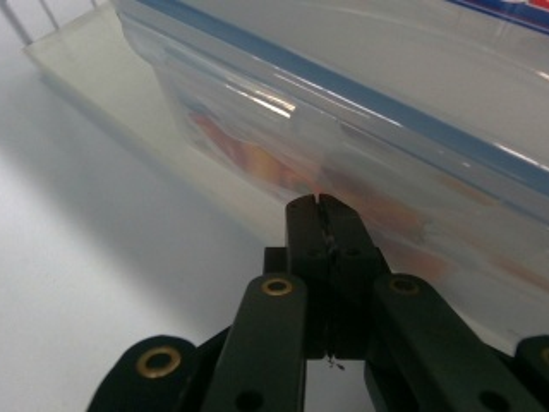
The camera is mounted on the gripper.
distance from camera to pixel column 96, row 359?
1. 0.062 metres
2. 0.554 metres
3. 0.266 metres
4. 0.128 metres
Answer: 4. 0.128 metres
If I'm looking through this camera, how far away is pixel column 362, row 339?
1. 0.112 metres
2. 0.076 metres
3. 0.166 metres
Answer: 2. 0.076 metres
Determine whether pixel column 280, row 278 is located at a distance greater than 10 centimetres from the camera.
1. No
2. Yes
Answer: 1. No
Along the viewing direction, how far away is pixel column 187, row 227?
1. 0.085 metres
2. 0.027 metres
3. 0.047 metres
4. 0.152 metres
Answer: 4. 0.152 metres
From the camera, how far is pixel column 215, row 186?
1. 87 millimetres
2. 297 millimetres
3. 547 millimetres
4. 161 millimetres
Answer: 4. 161 millimetres
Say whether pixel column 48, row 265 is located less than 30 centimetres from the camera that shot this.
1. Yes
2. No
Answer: 1. Yes
